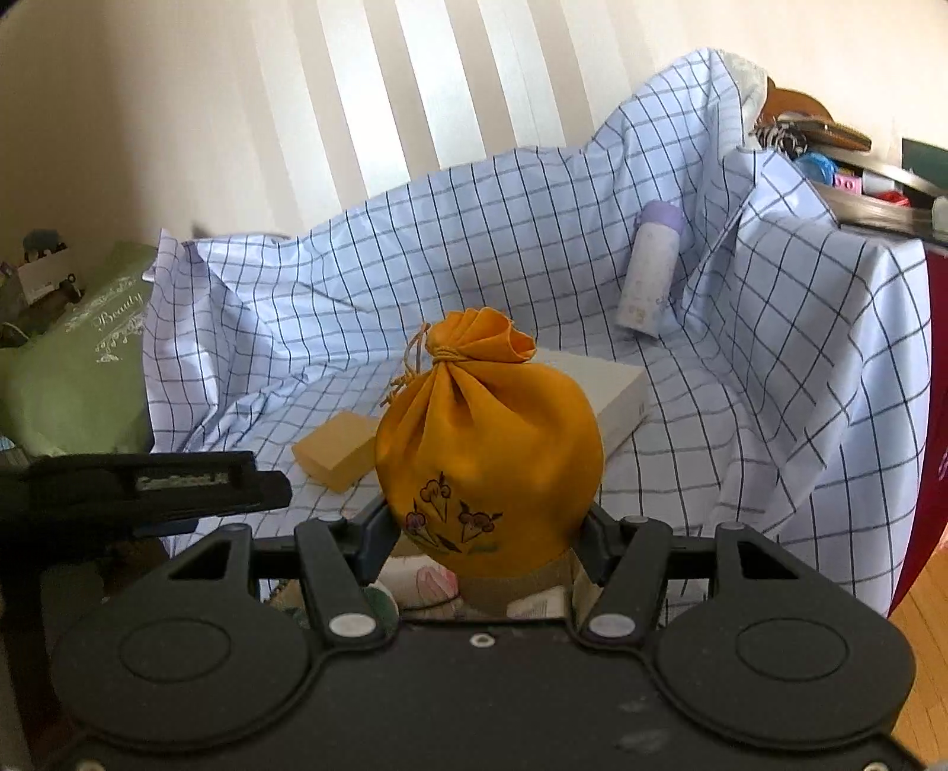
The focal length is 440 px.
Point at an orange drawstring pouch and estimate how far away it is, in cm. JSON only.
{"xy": [489, 445], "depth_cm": 10.1}
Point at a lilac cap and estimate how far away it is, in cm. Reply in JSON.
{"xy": [659, 212], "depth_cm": 51.7}
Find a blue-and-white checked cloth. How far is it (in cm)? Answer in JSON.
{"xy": [788, 365], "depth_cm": 31.0}
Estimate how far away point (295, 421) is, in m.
0.561
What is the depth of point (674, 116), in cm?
50.9
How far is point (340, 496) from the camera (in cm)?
41.2
